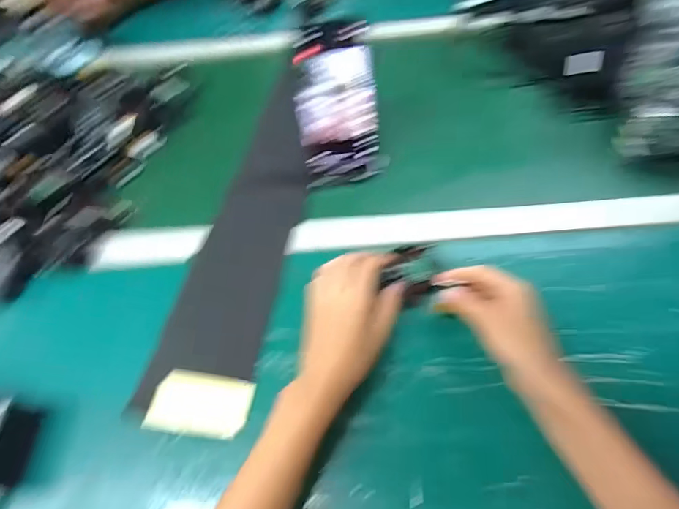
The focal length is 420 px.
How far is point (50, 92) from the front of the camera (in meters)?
0.574

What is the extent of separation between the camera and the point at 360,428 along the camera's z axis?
372mm

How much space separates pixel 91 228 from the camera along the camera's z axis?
50.0cm

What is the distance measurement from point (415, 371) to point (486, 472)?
9.7 cm

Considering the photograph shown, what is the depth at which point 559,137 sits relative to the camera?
0.559 metres

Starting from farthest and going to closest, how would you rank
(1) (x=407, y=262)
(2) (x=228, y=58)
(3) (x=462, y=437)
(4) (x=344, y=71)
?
(2) (x=228, y=58), (4) (x=344, y=71), (1) (x=407, y=262), (3) (x=462, y=437)

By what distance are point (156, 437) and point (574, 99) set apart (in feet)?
2.042

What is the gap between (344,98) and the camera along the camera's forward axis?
1.631 ft

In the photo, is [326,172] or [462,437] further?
[326,172]

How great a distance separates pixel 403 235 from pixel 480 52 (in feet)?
1.035

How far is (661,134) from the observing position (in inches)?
18.93

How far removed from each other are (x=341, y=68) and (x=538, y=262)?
1.020 feet

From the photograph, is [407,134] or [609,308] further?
[407,134]

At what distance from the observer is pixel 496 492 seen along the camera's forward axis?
1.103 ft

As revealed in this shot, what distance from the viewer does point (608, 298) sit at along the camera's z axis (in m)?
0.442

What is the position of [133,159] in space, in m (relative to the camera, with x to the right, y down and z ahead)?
(-0.288, -0.132, 0.590)

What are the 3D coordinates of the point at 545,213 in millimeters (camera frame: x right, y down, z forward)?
(263, -52, 538)

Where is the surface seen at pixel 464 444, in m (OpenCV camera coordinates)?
(0.107, 0.162, 0.359)

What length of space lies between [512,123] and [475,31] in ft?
0.547

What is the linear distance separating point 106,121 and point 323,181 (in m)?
0.310

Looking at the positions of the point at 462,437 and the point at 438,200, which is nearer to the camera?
the point at 462,437

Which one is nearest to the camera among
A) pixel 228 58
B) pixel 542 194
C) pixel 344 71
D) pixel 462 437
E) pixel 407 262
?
pixel 462 437

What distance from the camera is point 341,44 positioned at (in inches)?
18.80
